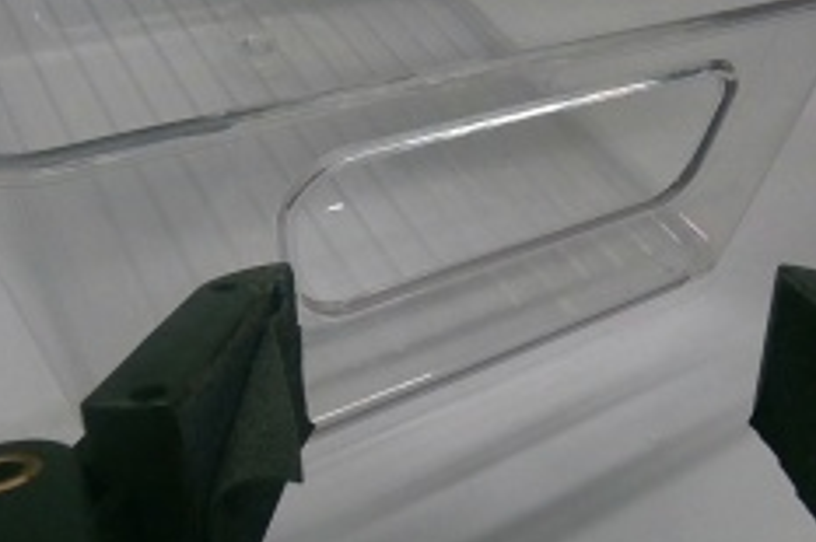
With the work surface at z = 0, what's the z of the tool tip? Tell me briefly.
The tips are 55 mm up.
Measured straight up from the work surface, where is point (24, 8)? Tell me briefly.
Its height is 0 mm.
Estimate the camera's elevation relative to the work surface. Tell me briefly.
It's 138 mm up.
